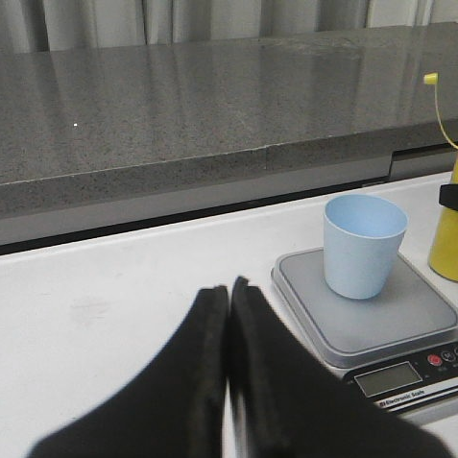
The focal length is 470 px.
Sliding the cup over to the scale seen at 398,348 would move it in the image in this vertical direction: down.
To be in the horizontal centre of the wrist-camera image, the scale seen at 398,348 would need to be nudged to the left.
